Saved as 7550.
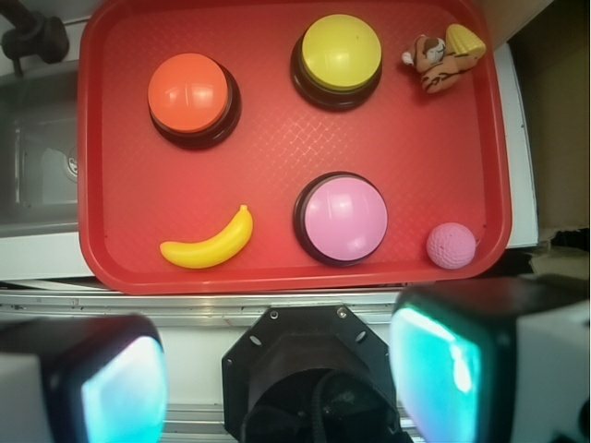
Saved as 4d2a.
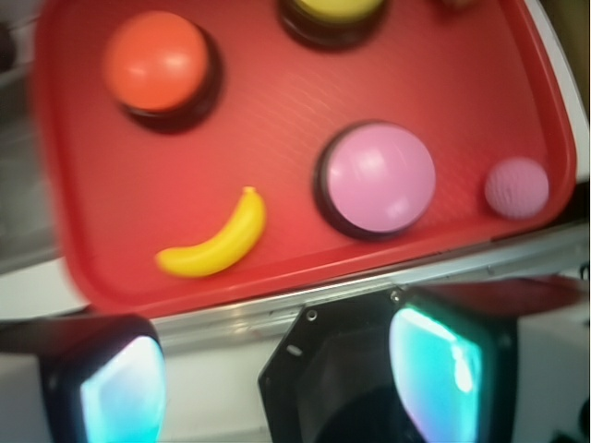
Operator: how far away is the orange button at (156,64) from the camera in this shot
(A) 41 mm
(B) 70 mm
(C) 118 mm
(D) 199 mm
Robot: D
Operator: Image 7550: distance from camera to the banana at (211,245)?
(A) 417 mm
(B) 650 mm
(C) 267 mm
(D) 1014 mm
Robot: C
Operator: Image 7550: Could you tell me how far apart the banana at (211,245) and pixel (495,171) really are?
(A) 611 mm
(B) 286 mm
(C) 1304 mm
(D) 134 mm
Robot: B
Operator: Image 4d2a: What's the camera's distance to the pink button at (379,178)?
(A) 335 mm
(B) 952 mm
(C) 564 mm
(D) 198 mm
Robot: D
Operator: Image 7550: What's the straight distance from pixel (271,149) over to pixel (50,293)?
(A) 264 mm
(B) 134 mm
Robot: A
